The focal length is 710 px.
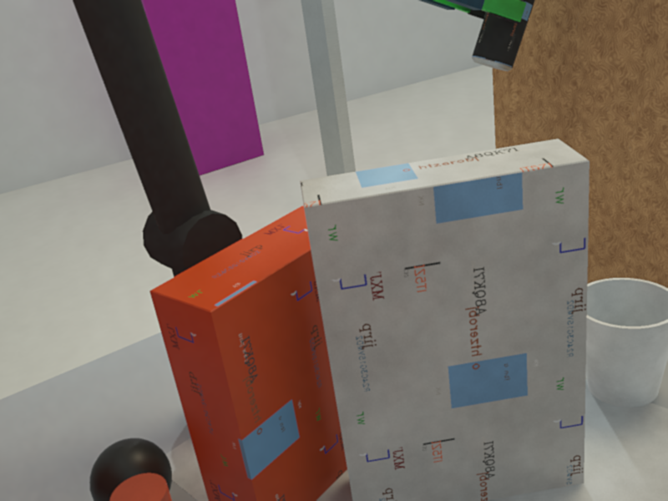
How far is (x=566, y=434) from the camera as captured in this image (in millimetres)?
543

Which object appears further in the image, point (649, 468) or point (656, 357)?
point (656, 357)

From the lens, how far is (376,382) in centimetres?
50.7

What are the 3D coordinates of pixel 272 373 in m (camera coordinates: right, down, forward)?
(-0.045, 0.090, 0.518)

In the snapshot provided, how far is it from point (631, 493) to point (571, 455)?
5.5cm

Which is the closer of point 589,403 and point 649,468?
point 649,468

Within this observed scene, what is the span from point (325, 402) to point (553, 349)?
18.4 cm

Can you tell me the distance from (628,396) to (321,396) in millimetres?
281

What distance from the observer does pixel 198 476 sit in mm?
636

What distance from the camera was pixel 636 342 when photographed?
59.8 cm

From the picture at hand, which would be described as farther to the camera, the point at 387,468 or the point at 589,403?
the point at 589,403

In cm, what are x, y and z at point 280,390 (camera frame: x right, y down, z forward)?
(-4.0, 10.4, 52.9)

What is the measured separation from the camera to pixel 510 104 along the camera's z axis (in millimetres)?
1075

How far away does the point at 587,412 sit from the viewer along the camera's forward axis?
0.642m

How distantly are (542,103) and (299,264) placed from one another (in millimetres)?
639

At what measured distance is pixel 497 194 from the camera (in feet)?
1.494

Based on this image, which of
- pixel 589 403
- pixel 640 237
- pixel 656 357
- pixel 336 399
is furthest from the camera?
pixel 640 237

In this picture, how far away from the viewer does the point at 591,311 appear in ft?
2.196

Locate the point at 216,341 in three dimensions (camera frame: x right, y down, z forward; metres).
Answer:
(-0.078, 0.060, 0.471)

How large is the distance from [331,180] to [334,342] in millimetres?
111

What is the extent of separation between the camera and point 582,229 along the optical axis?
1.547ft

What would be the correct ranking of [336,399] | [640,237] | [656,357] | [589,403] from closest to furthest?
1. [336,399]
2. [656,357]
3. [589,403]
4. [640,237]

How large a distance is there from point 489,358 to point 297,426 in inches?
6.22
